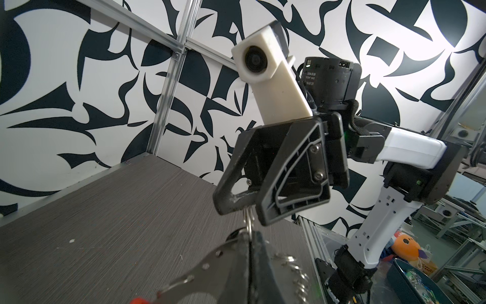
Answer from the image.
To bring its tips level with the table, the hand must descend 31.5 centimetres.
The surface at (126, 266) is 0.0 centimetres above the table.
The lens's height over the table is 38.4 centimetres.
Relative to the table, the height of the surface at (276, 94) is 39.2 centimetres.
